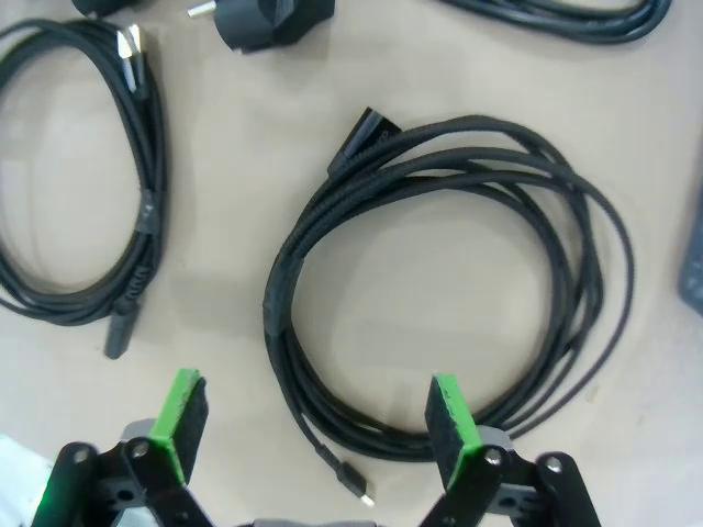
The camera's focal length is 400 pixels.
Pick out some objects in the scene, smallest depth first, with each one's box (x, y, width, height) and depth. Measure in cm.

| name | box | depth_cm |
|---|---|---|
| black power adapter | [188, 0, 147, 53] | 11.4 |
| coiled black cable | [440, 0, 231, 45] | 12.0 |
| coiled black cable | [0, 19, 167, 339] | 13.7 |
| coiled black cable | [264, 116, 371, 379] | 14.2 |

